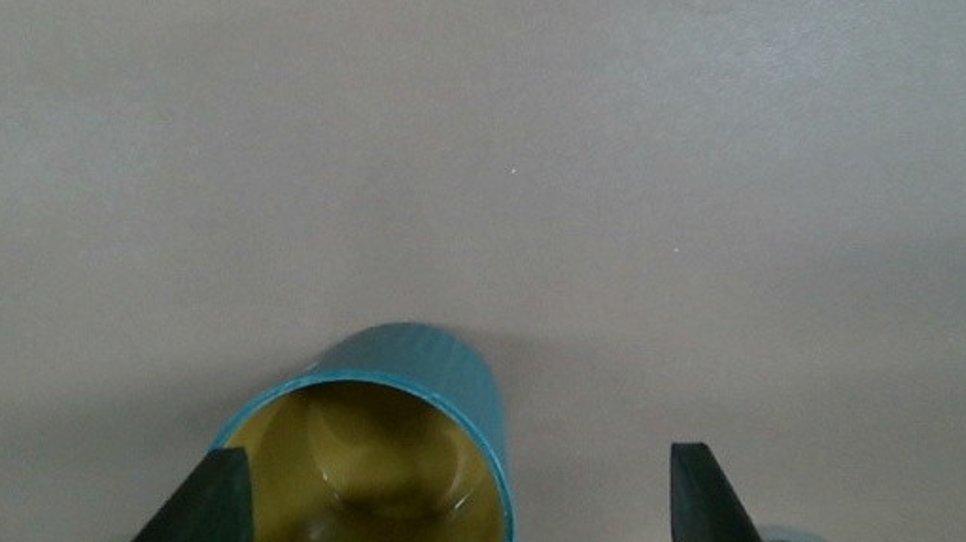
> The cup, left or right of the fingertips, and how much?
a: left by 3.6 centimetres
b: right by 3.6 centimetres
a
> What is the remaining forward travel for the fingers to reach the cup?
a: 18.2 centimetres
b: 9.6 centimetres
b
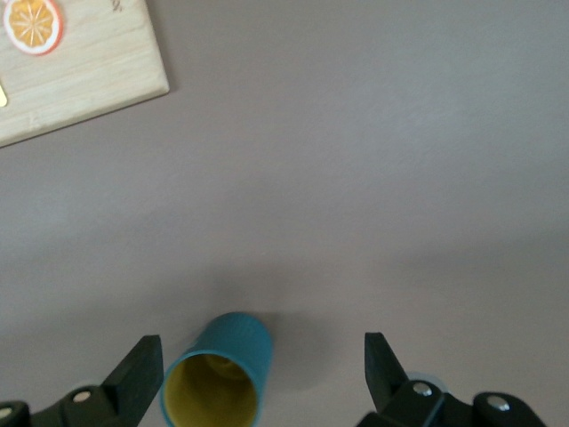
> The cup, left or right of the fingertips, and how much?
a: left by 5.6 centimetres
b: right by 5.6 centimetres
a
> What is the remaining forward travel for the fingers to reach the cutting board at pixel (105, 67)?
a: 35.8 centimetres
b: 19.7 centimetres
b
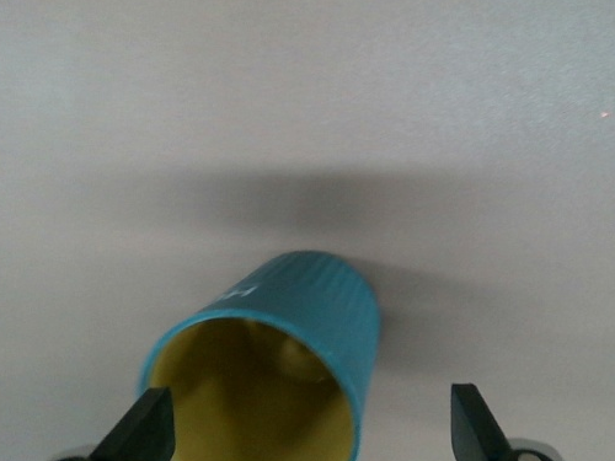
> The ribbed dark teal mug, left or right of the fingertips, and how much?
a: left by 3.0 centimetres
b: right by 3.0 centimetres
a
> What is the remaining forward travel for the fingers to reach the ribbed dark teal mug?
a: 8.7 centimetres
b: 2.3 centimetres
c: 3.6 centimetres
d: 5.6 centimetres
a
